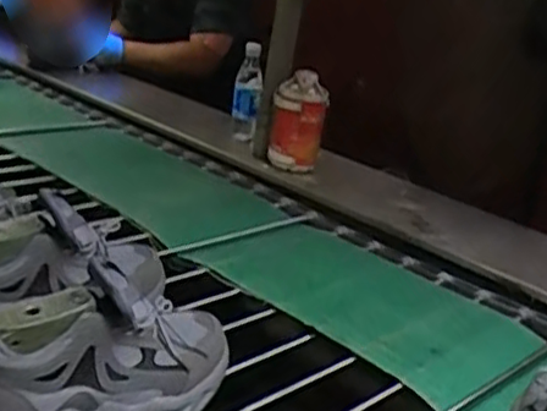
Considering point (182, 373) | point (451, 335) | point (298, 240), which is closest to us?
point (182, 373)

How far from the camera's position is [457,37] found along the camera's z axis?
1.484m

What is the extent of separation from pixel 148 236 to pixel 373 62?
0.618 metres

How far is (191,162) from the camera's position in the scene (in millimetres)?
1549

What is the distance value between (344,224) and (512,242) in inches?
11.60

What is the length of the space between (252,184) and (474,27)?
53.2 cm

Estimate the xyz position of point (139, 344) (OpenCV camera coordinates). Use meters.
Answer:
(-0.132, 0.137, 0.743)

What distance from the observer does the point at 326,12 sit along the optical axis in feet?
4.596

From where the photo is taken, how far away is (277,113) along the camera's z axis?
4.744ft

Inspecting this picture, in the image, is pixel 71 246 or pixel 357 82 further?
pixel 357 82

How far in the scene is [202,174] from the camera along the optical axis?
1.514 metres

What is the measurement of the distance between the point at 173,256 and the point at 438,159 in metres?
0.783

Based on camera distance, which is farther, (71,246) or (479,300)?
(479,300)

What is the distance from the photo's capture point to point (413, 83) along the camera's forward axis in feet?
5.122

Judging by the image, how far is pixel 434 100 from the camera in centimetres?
158.5

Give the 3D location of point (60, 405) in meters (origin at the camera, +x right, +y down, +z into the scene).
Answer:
(-0.198, 0.186, 0.696)

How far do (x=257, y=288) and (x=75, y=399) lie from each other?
41.8 centimetres

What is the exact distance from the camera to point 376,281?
3.828 feet

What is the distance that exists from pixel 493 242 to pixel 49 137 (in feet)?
3.255

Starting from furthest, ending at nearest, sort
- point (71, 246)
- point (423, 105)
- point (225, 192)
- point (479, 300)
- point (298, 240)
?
1. point (423, 105)
2. point (225, 192)
3. point (298, 240)
4. point (479, 300)
5. point (71, 246)

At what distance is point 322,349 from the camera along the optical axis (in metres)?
0.952

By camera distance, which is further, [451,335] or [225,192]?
[225,192]

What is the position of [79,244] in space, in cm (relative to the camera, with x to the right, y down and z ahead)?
(-21.7, 4.3, 84.2)
